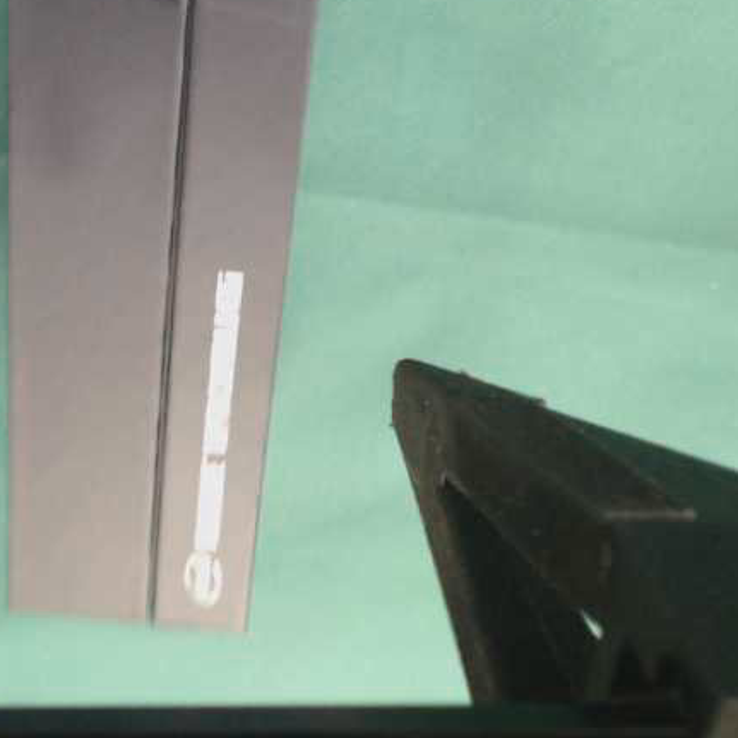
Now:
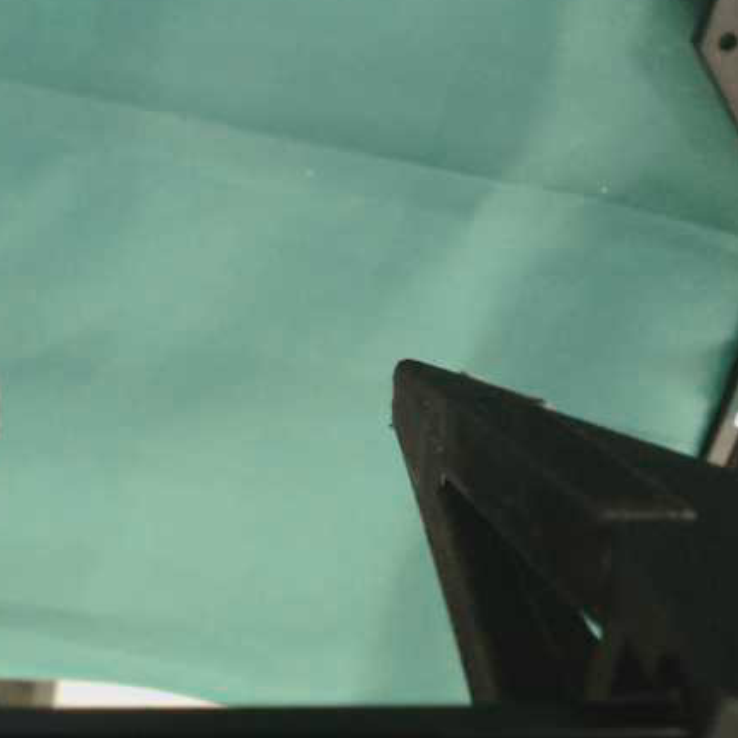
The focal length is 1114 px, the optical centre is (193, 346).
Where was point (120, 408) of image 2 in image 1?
hidden
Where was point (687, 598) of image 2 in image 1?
on the gripper
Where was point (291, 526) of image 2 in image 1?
hidden
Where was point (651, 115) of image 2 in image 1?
out of view
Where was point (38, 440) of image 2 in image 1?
[363, 601]
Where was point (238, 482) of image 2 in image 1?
hidden
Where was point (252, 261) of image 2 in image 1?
[635, 388]
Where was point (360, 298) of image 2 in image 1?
out of view
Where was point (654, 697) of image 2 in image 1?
on the gripper
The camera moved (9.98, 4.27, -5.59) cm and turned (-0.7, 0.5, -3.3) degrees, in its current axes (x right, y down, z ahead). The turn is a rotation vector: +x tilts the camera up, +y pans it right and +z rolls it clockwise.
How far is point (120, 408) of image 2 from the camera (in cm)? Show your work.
In image 1: hidden, so can't triangulate
Depth by eye ≈ 39.1 cm
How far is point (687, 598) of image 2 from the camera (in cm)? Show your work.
In image 1: it moves with the camera, so can't triangulate
Depth by eye ≈ 8.0 cm
